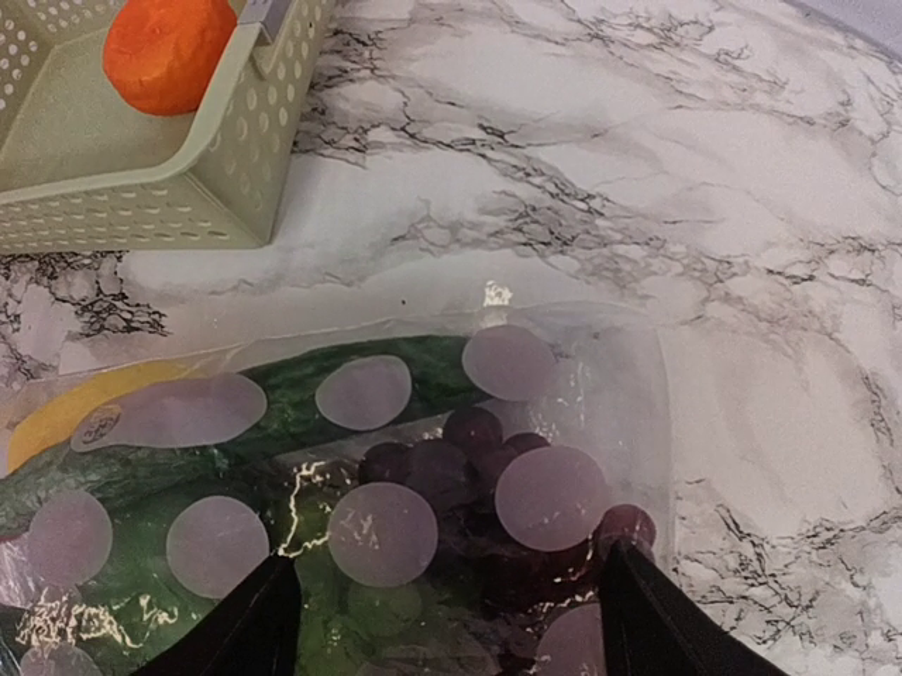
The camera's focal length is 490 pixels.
> Which side of the photo is the yellow fruit at (54, 421) on, left or right?
Left.
> To slide the cucumber at (120, 475) away from the centre of the photo, which side of it should I push, right or left?
Right.
> In a left-right flipped copy of this image, is the gripper to the right or left of the cucumber at (120, 475)?
Left.
